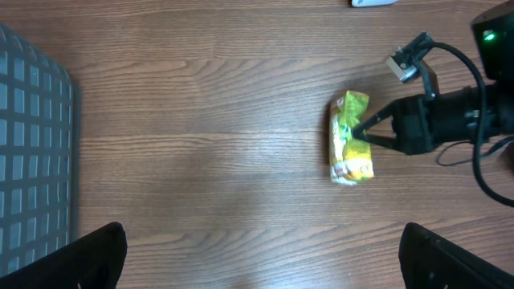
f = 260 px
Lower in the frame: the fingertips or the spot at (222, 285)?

the spot at (222, 285)

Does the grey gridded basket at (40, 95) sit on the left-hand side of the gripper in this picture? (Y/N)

Y

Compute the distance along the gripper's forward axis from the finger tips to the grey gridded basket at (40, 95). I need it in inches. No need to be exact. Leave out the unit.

10

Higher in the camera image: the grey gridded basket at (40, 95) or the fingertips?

the grey gridded basket at (40, 95)

